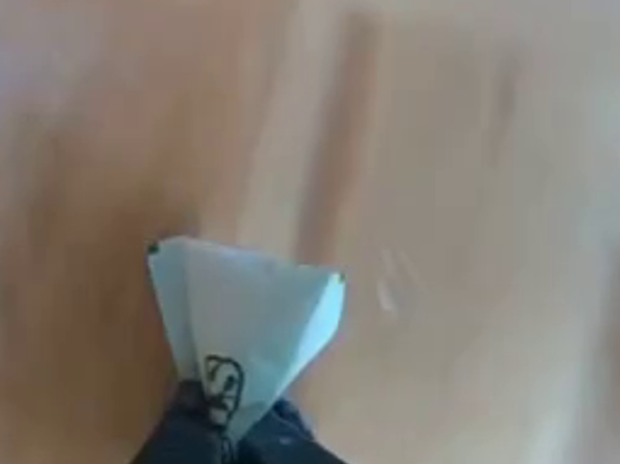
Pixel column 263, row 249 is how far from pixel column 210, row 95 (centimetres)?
It's about 2.0 cm.

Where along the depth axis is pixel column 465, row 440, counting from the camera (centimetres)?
Looks like 11.3 cm.

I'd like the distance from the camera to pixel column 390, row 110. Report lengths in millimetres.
Roughly 102 mm from the viewpoint.

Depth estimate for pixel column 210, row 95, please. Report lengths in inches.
It's 3.7 in away.

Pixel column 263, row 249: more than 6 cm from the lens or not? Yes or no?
yes

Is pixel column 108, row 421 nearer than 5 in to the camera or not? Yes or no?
yes

